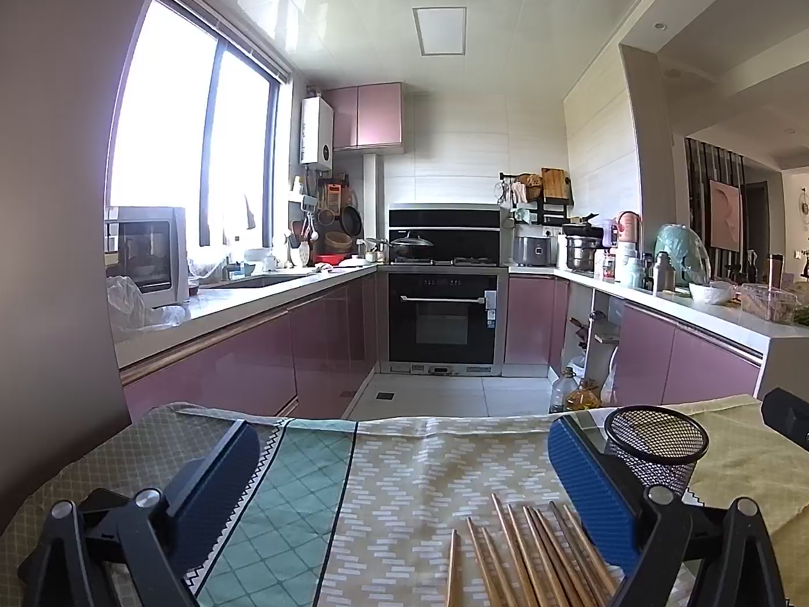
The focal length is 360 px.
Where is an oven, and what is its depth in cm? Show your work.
Position in the image: (444, 317)
Endpoints: (388, 318), (503, 323)
Size in pixels = √((503 − 388)² + (323 − 318)²) = 115 px
True size ≈ 80.9 cm
Depth = focal length × true size / size in pixels = 360 × 80.9 / 115 = 253.3 cm
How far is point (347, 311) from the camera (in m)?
1.88
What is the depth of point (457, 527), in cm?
25.9
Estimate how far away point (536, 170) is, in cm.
271.0
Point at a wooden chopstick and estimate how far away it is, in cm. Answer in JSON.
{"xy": [496, 604], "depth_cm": 17.5}
